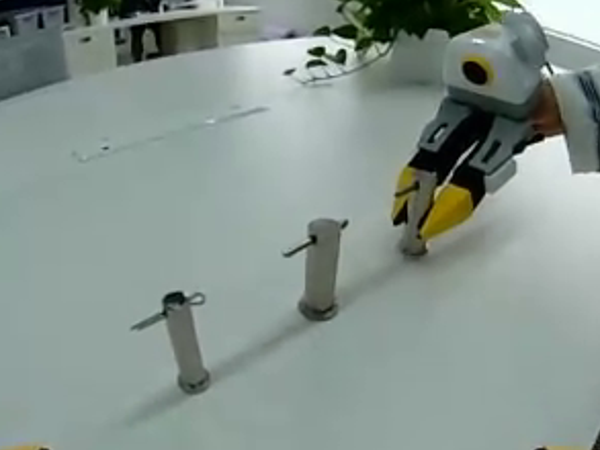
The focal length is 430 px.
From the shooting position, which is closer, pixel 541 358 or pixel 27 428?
pixel 27 428

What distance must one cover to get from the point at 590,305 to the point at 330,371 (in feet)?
0.75

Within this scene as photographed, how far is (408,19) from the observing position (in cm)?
76.7

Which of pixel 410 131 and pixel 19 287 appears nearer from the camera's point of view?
pixel 19 287

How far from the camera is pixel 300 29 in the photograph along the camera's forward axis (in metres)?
3.44

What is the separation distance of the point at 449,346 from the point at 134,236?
265 mm

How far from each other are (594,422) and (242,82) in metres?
0.79

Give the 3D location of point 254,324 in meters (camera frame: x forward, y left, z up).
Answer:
(0.273, 0.029, -0.063)

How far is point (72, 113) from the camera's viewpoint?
26.86 inches

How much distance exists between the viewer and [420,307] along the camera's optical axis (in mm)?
291

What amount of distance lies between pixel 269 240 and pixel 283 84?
528 mm

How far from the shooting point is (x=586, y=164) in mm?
330

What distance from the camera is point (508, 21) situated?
0.28m

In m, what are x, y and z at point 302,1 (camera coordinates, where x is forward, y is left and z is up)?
(3.312, -0.031, 1.888)

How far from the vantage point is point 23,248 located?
33.4 cm

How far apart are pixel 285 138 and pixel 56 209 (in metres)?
0.29

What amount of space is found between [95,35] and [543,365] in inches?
118.89

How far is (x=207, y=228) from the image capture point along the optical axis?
367 mm

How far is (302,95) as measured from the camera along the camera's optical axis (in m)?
0.74

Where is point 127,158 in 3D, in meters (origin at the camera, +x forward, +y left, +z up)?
(0.495, 0.207, 0.084)

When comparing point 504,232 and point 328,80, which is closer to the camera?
point 504,232

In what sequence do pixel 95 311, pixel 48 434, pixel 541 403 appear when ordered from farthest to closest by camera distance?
pixel 95 311, pixel 541 403, pixel 48 434

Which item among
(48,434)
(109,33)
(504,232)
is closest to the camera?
(48,434)
